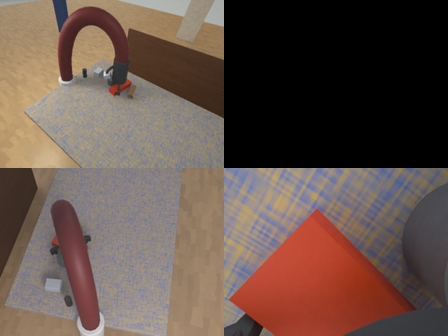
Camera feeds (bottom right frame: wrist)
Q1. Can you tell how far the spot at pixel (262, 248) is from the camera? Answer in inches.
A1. About 3.8in.

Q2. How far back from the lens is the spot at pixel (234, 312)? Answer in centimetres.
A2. It's 10.8cm away.

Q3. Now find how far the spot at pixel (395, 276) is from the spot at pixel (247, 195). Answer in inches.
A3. Roughly 3.1in in a straight line.

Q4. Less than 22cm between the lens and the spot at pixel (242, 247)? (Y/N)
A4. Y

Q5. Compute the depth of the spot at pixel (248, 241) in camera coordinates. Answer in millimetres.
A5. 96mm from the camera.

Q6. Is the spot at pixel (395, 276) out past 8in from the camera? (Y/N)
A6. N

